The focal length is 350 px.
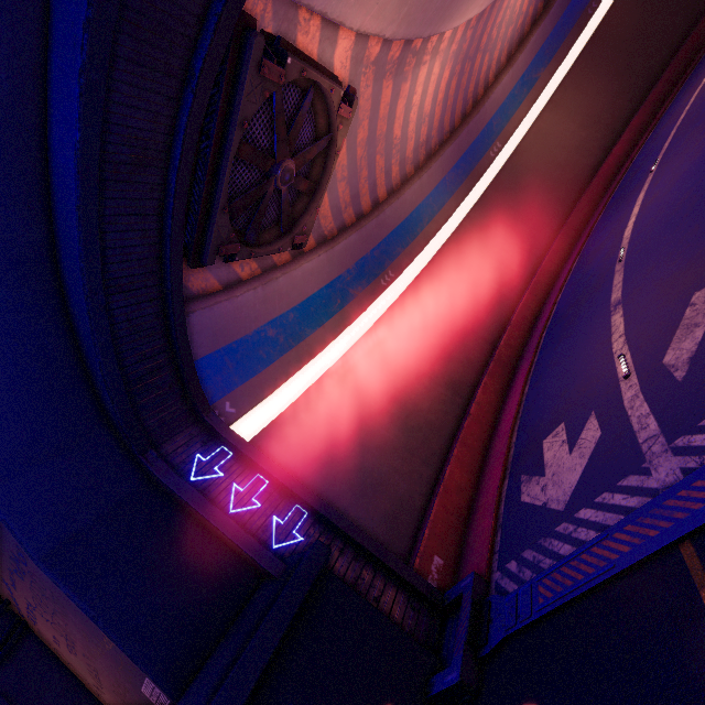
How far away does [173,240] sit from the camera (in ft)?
29.2

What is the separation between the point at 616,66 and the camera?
28.5m

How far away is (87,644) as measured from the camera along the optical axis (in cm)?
748

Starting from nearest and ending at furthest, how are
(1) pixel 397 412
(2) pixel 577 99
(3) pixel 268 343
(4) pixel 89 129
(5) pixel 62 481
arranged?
(4) pixel 89 129, (5) pixel 62 481, (3) pixel 268 343, (1) pixel 397 412, (2) pixel 577 99

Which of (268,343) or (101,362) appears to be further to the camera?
(268,343)

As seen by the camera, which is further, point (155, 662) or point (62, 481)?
point (62, 481)

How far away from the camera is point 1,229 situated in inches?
255

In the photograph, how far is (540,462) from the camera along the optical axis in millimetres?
10312

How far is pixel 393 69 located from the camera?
14.4 meters

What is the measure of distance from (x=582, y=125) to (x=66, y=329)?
1454 inches

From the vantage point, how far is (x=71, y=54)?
548 cm

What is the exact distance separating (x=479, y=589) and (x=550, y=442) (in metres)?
4.60

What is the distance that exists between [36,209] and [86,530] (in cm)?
673

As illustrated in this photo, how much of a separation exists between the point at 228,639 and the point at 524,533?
712 cm

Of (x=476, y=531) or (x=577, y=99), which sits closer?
(x=476, y=531)

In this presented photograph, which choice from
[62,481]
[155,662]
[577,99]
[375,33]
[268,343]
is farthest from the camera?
[577,99]

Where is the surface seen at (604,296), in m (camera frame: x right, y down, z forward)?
(9.86, -2.18, 13.81)

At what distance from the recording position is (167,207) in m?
8.48

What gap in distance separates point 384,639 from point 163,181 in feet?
38.5

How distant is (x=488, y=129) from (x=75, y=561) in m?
33.8

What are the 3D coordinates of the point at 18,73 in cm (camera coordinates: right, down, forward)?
(-526, -439, 554)

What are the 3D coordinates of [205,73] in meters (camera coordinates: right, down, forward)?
(-2.94, -5.59, 7.05)

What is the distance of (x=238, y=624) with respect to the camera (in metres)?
7.46
